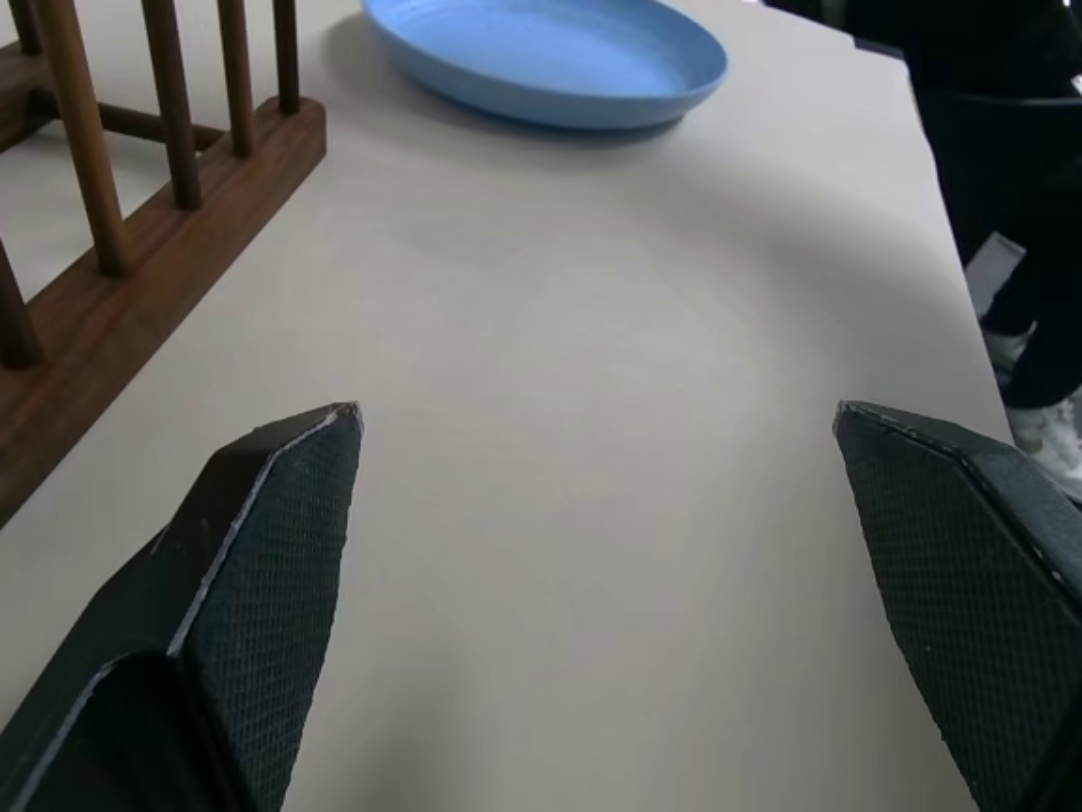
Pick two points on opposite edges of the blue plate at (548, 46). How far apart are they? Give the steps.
Real size ≈ 18.7 cm
Endpoints: (366, 6), (716, 84)
Apparent size = √((716 − 366)² + (84 − 6)²) = 359 px
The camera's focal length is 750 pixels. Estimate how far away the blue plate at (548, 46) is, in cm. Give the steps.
Distance = focal length × real size / apparent size = 750 × 18.7 / 359 = 39.1 cm
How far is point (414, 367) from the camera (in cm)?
21.4
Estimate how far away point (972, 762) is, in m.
0.072
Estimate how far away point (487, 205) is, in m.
0.289
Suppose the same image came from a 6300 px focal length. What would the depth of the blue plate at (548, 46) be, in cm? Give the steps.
Distance = focal length × real size / apparent size = 6300 × 18.7 / 359 = 328.2 cm
